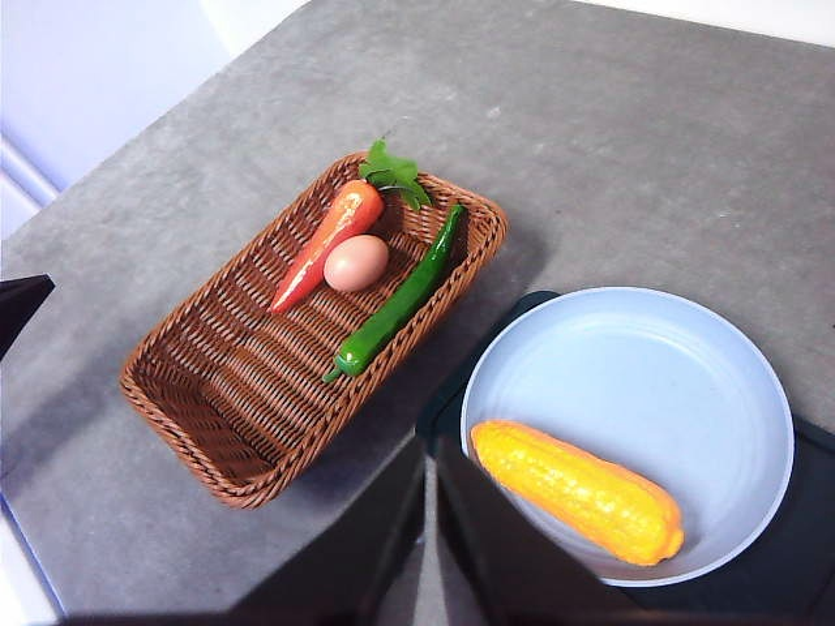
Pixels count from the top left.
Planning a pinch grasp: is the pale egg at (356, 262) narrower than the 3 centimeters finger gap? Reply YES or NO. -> NO
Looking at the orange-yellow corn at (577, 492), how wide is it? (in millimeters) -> 43
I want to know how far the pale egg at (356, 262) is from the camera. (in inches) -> 19.3
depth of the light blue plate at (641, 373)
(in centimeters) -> 41.0
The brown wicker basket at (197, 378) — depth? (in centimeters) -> 50.3
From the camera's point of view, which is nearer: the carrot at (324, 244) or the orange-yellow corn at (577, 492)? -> orange-yellow corn
